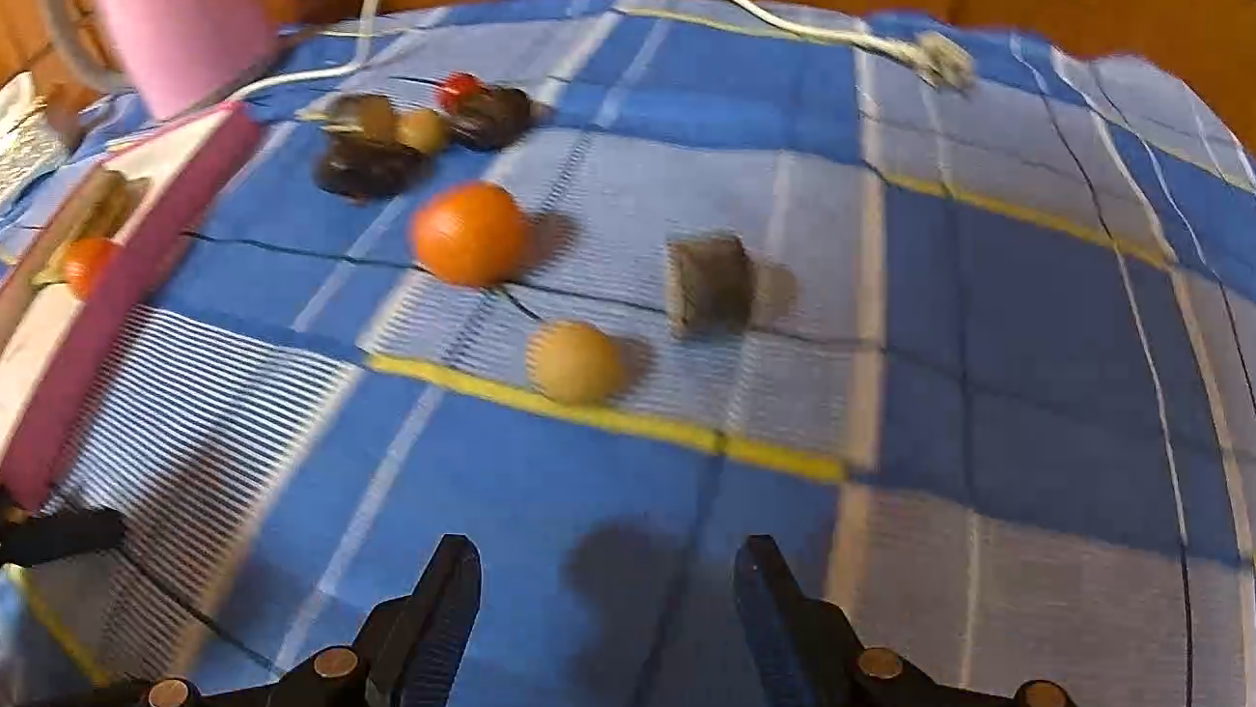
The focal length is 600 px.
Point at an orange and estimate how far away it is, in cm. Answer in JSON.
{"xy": [471, 230], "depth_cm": 19.5}
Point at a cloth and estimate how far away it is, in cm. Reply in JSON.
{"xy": [1050, 400], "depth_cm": 16.3}
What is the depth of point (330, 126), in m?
0.27
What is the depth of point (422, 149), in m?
0.27
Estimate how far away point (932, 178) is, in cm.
23.3
